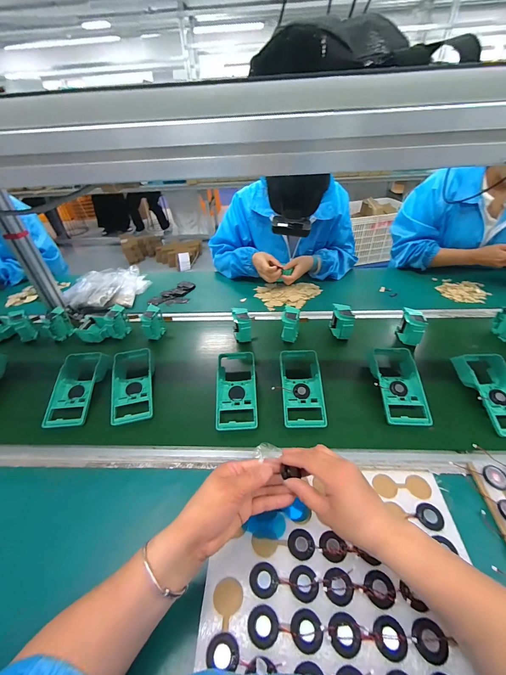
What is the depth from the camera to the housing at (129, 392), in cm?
61.8
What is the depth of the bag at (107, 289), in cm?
92.5
